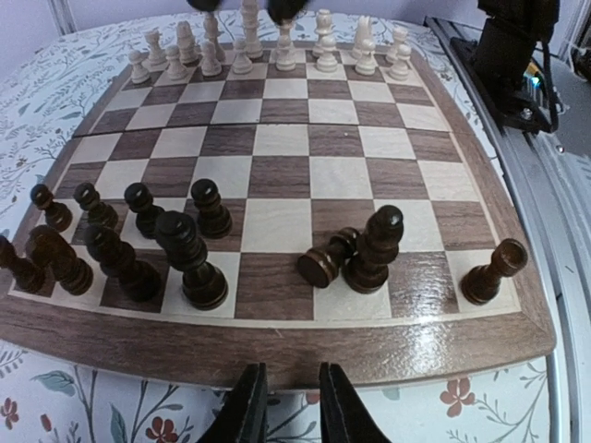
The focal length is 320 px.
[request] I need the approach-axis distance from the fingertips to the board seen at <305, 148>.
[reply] 0.108 metres.
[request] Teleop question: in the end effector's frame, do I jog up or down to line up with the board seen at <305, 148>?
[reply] Up.
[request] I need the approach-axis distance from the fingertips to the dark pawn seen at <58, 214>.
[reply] 0.058 metres.
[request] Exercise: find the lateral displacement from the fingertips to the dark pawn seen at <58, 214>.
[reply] Left by 0.122 metres.
